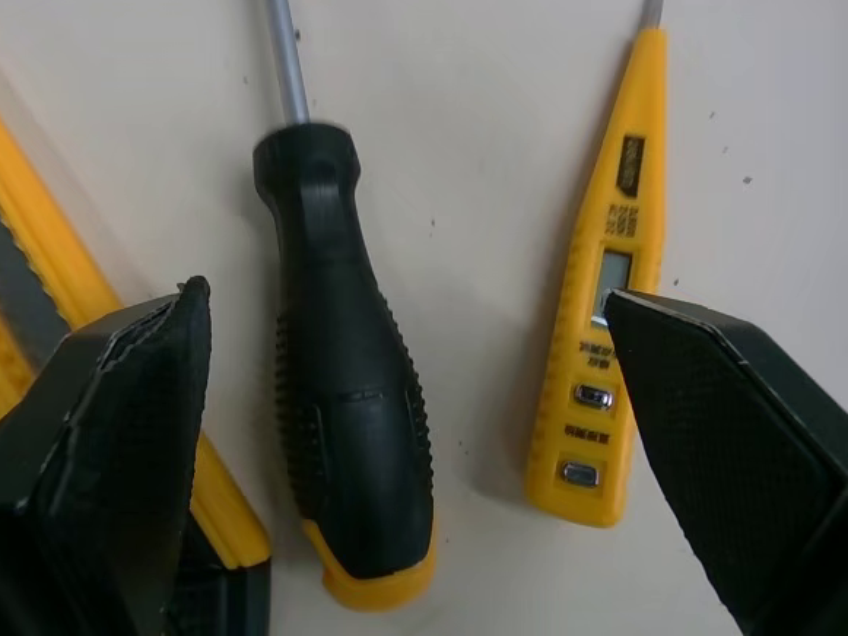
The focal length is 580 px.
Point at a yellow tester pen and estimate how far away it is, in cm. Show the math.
Pixel: (583, 431)
Opposite edges: (570, 245), (660, 259)
Apparent size = sqrt((660 - 570)^2 + (259 - 245)^2) = 91 px
True size ≈ 1.9 cm
Distance = focal length * true size / apparent size = 580 * 1.9 / 91 = 12.1 cm
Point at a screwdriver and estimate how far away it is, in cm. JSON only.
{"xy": [349, 394], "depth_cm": 10.2}
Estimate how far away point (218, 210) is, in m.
0.121
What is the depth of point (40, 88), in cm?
12.0
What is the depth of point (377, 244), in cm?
12.3
